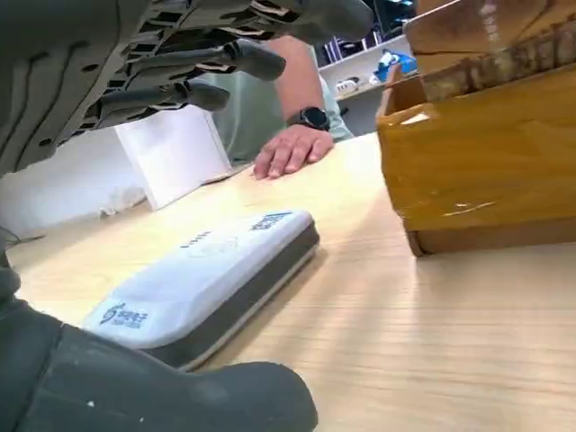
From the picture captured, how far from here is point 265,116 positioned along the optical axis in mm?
919

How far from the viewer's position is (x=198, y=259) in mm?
207

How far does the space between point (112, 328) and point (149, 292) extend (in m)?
0.024

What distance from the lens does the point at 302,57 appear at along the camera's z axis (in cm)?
64.6

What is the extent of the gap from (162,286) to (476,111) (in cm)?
15.8

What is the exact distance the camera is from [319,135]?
58.3 centimetres

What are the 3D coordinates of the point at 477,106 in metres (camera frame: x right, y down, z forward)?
(0.074, -0.043, 0.153)

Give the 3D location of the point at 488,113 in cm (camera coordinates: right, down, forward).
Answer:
(7.7, -4.0, 15.1)

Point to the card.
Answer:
(201, 284)

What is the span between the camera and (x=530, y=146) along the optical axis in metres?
0.150

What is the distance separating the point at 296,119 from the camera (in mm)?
628

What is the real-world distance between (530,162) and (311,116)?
492 mm

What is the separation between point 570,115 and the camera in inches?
5.54

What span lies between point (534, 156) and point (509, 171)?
10 millimetres

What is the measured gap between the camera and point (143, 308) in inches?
6.83
